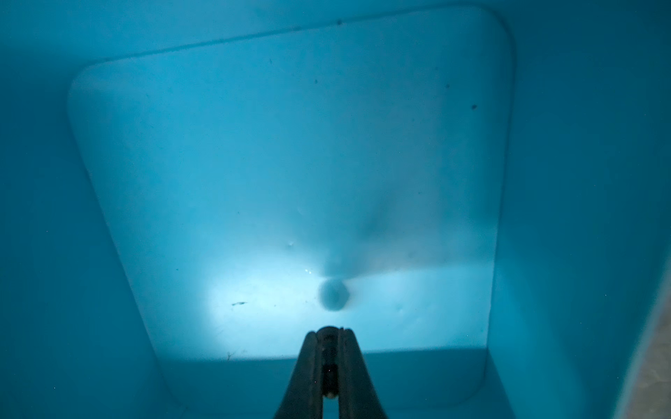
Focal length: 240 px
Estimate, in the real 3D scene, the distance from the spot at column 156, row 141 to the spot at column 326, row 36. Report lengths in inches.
3
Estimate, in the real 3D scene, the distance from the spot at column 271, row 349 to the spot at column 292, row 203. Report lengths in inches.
3
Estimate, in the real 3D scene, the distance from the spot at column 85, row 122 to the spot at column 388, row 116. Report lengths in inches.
5
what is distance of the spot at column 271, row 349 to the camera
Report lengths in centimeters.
13
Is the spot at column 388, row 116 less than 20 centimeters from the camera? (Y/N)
Y
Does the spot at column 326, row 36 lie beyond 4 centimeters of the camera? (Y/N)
Y
